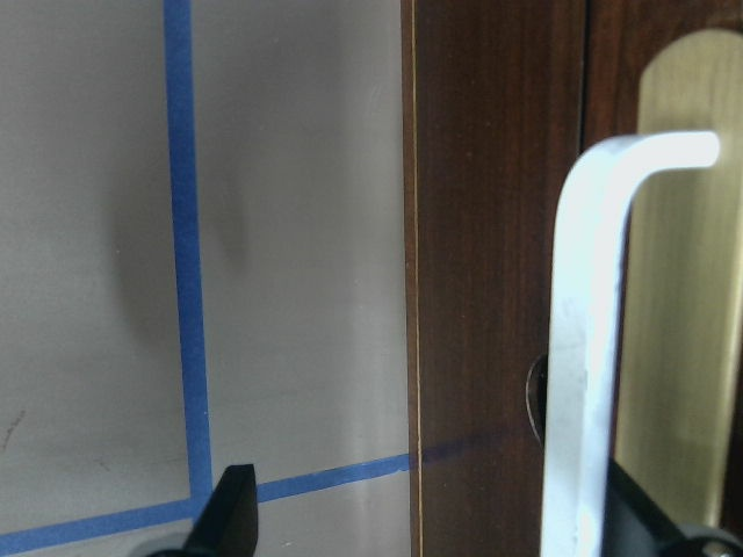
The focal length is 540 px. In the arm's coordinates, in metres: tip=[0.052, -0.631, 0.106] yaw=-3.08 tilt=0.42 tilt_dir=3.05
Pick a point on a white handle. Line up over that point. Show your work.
White handle: at (601, 185)
Going straight down, the gripper lands at: (309, 364)
Error right in the image ~ 0.017 m
Error up in the image ~ 0.083 m
Image right, in the arm's axes = (cos(yaw), sin(yaw)) = (cos(-3.08), sin(-3.08)) = (-0.998, -0.062)
Image up, in the arm's axes = (-sin(yaw), cos(yaw)) = (0.062, -0.998)
Move = error right * image right + error up * image up = 0.017 * (-0.998, -0.062) + 0.083 * (0.062, -0.998) = (-0.012, -0.084) m
New position = tip + move = (0.052, -0.631) + (-0.012, -0.084) = (0.040, -0.715) m
Distance to move = sqrt((-0.012)**2 + (-0.084)**2) = 0.085 m
Lined up before the move (within 0.02 m)? 0.085 >= 0.02, so no
